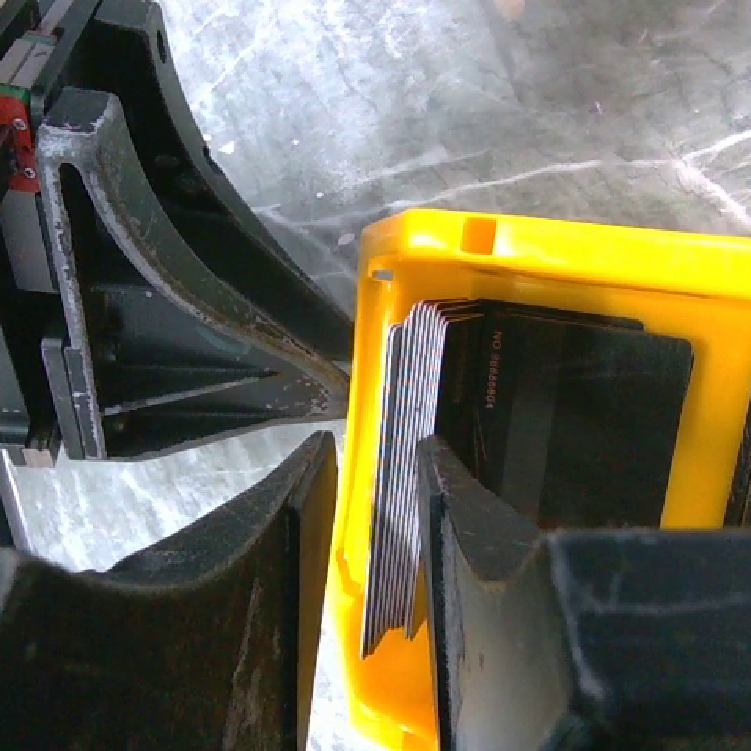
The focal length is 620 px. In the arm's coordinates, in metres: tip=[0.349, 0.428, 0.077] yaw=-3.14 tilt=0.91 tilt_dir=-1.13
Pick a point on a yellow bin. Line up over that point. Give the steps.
Yellow bin: pixel (593, 249)
Spot straight below the gripper: (387, 439)
Gap right in the image ~ 0.050 m
Gap up in the image ~ 0.042 m
Image right, in the arm's axes = (cos(yaw), sin(yaw)) = (cos(-3.14), sin(-3.14)) = (-1.000, -0.002)
Image up, in the arm's axes = (-sin(yaw), cos(yaw)) = (0.002, -1.000)
Move = gap right * image right + gap up * image up = 0.050 * (-1.000, -0.002) + 0.042 * (0.002, -1.000) = (-0.050, -0.042) m
Goal = tip + move = (0.349, 0.428) + (-0.050, -0.042) = (0.299, 0.386) m
Distance to move = sqrt((-0.050)**2 + (-0.042)**2) = 0.065 m
Lined up before the move (within 0.02 m)? 0.065 >= 0.02, so no
